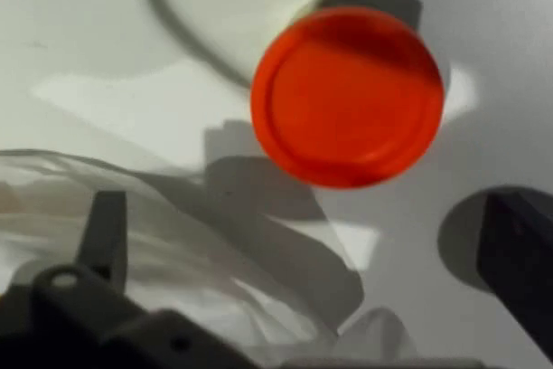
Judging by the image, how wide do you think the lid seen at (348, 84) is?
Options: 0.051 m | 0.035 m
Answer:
0.051 m
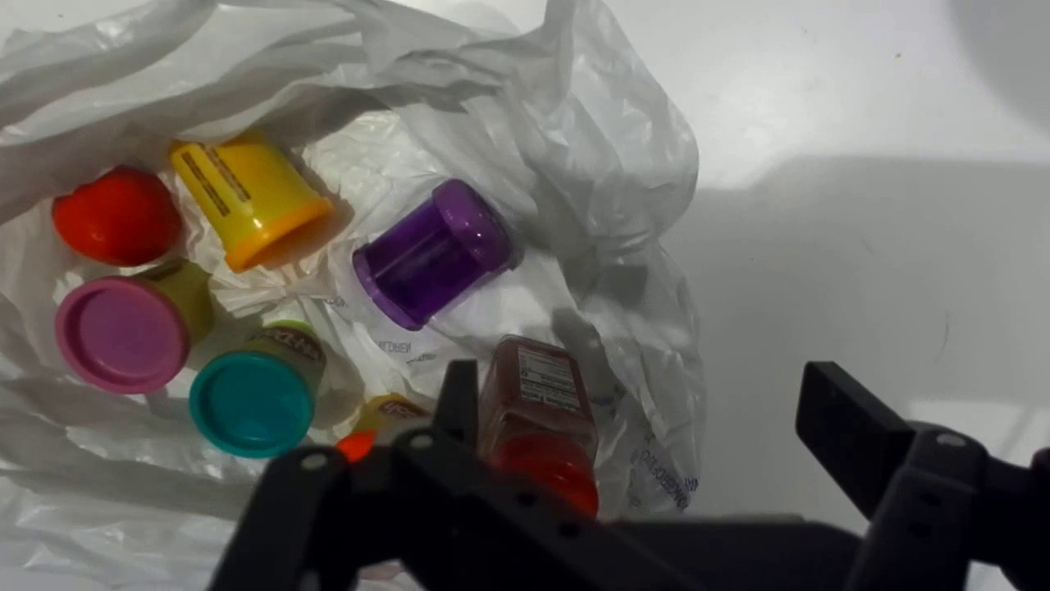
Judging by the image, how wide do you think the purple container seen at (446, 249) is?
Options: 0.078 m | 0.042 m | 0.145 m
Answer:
0.042 m
